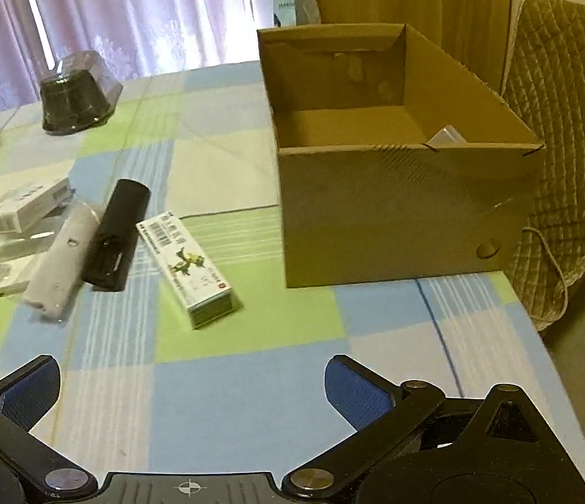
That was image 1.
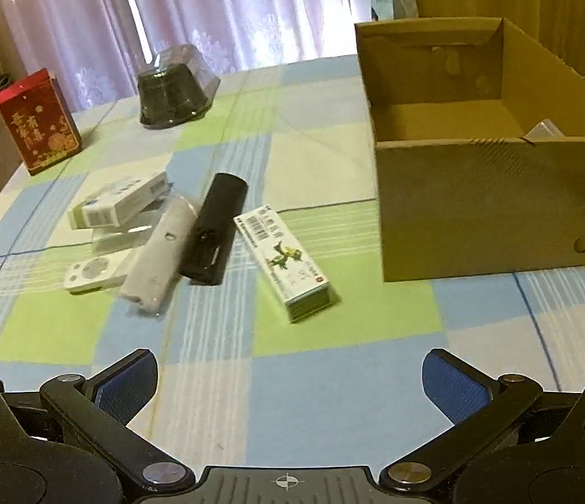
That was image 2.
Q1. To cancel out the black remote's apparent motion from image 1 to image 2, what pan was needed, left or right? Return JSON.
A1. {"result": "right"}

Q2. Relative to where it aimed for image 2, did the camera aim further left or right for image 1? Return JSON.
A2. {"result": "right"}

